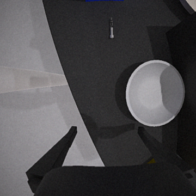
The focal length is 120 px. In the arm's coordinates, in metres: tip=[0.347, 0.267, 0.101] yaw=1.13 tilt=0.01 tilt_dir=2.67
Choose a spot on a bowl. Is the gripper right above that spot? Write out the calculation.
Bowl: pixel (155, 93)
Spot straight below the gripper: (107, 125)
Error right in the picture: about 0.065 m
Error up in the picture: about 0.047 m
Picture right, in the arm's axes = (cos(yaw), sin(yaw)) = (cos(1.13), sin(1.13)) = (0.427, 0.904)
Picture up, in the arm's axes = (-sin(yaw), cos(yaw)) = (-0.904, 0.427)
Move = error right * picture right + error up * picture up = 0.065 * (0.427, 0.904) + 0.047 * (-0.904, 0.427) = (-0.015, 0.079) m
Target = tip + move = (0.347, 0.267) + (-0.015, 0.079) = (0.332, 0.346) m
Length of the move = sqrt((-0.015)^2 + 0.079^2) = 0.080 m
Lined up (within 0.02 m)? 0.080 >= 0.02, so no
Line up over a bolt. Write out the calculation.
Bolt: pixel (111, 29)
Spot straight below the gripper: (107, 125)
Error right in the picture: about 0.003 m
Error up in the picture: about 0.133 m
Picture right, in the arm's axes = (cos(yaw), sin(yaw)) = (cos(1.13), sin(1.13)) = (0.427, 0.904)
Picture up, in the arm's axes = (-sin(yaw), cos(yaw)) = (-0.904, 0.427)
Move = error right * picture right + error up * picture up = 0.003 * (0.427, 0.904) + 0.133 * (-0.904, 0.427) = (-0.119, 0.060) m
Target = tip + move = (0.347, 0.267) + (-0.119, 0.060) = (0.228, 0.327) m
Length of the move = sqrt((-0.119)^2 + 0.060^2) = 0.133 m
Already lined up (within 0.02 m)? 0.133 >= 0.02, so no
